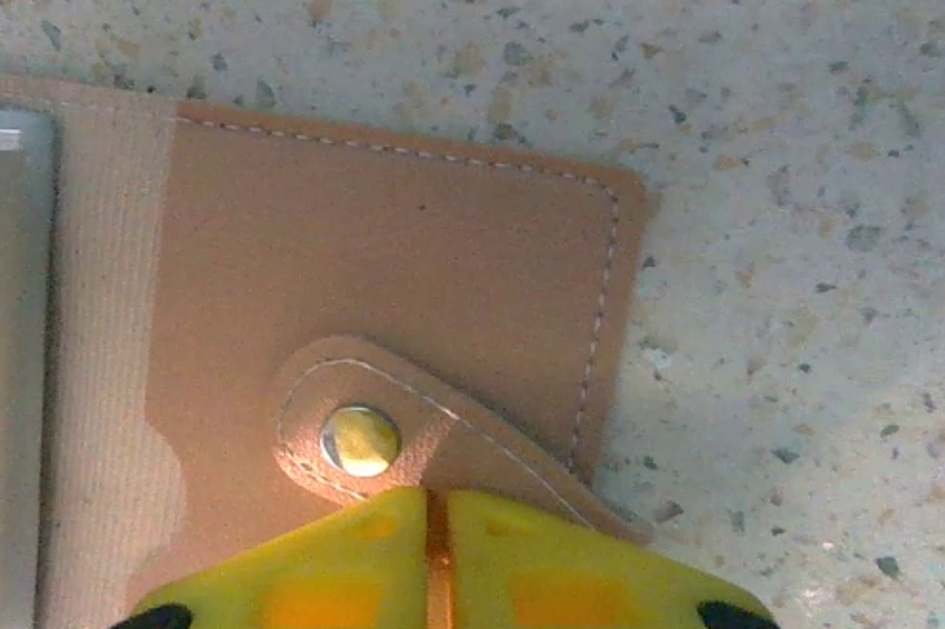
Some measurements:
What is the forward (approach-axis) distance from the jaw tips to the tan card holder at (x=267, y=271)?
2.0 cm
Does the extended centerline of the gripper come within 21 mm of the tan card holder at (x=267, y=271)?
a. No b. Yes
a. No
